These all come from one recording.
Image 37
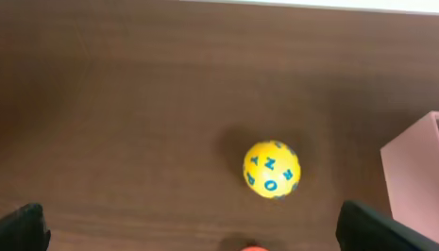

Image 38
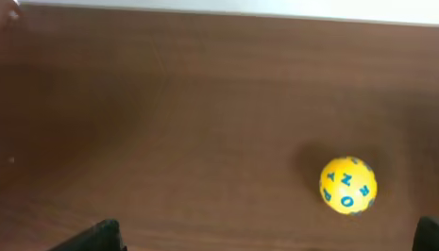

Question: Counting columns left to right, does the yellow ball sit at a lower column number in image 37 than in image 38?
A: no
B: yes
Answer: B

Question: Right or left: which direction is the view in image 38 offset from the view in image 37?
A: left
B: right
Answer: A

